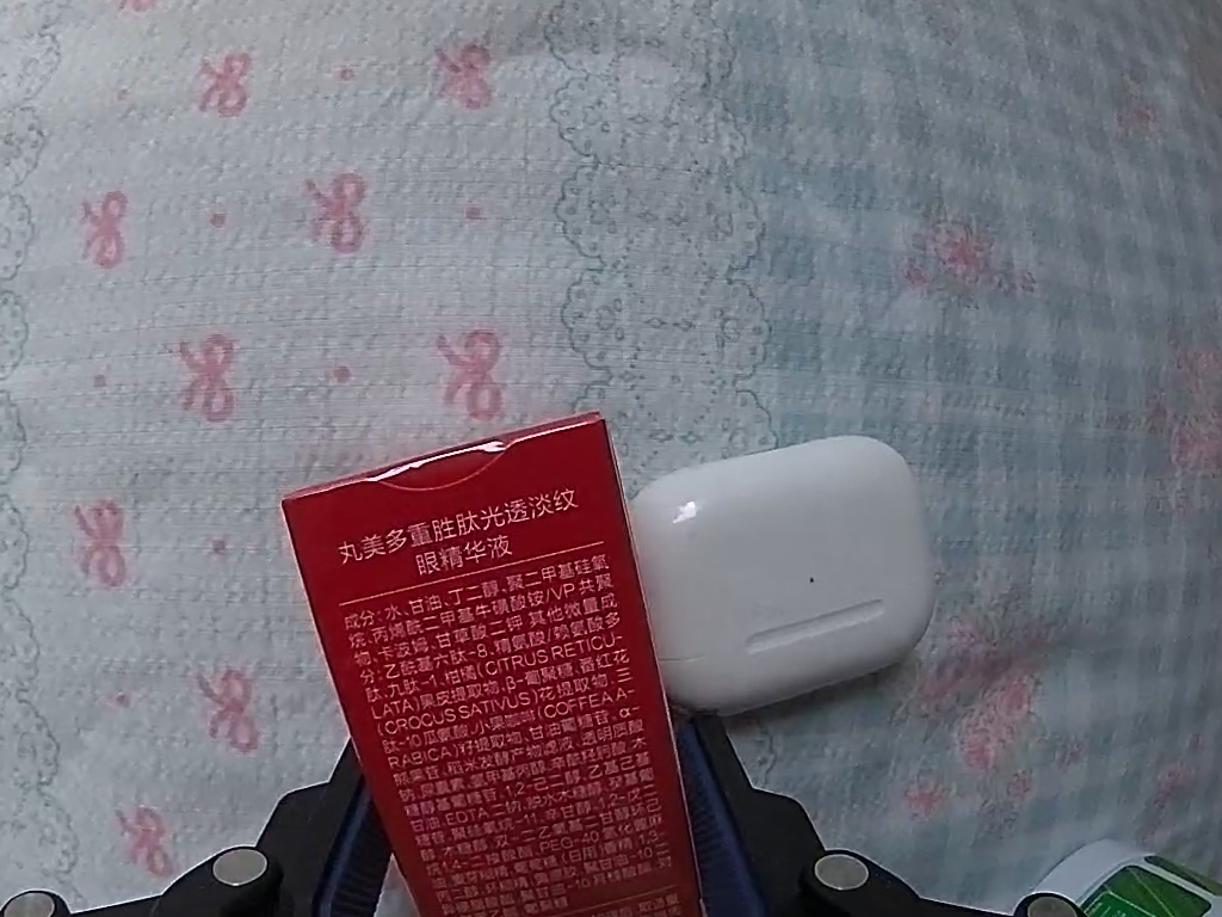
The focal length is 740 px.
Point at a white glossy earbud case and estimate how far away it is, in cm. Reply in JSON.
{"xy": [784, 566], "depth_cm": 11.6}
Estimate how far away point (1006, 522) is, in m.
0.137
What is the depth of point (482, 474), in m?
0.087
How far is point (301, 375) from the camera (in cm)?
12.2
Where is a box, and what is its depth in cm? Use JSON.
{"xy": [473, 594], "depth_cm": 8.8}
